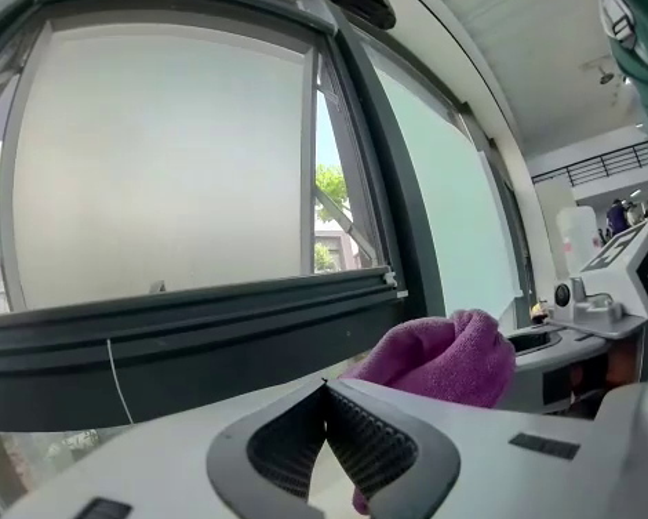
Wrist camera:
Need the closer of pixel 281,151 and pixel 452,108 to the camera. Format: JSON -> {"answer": "pixel 281,151"}
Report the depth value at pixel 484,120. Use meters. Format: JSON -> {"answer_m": 1.70}
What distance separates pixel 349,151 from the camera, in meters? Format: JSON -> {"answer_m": 0.42}
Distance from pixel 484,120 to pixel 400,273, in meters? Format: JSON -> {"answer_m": 2.56}
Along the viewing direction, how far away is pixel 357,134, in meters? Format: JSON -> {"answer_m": 0.39}
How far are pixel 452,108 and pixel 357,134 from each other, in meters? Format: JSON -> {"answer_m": 1.87}
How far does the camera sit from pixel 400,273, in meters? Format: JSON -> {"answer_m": 0.35}
